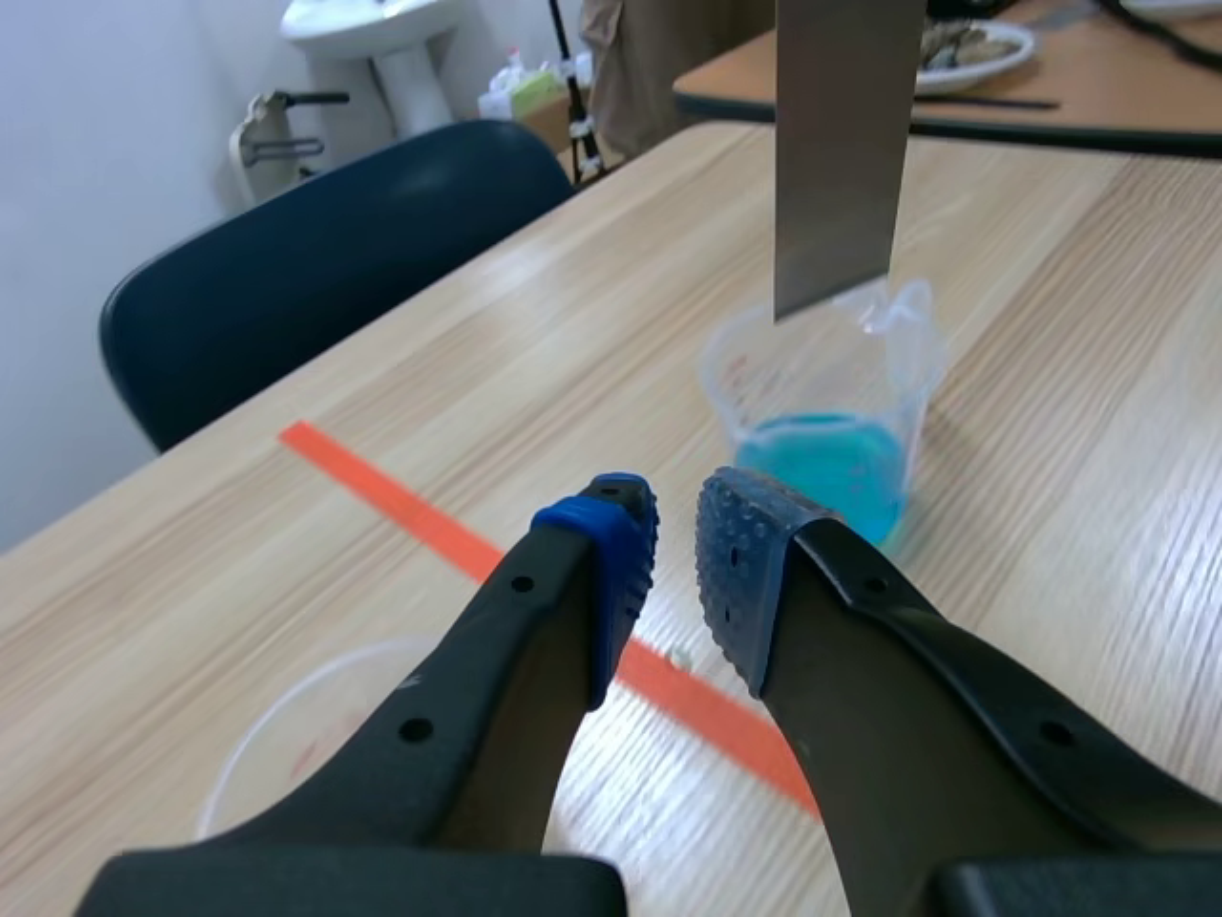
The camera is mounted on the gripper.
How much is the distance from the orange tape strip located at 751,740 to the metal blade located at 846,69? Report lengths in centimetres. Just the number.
22.0
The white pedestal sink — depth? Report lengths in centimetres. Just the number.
203.0
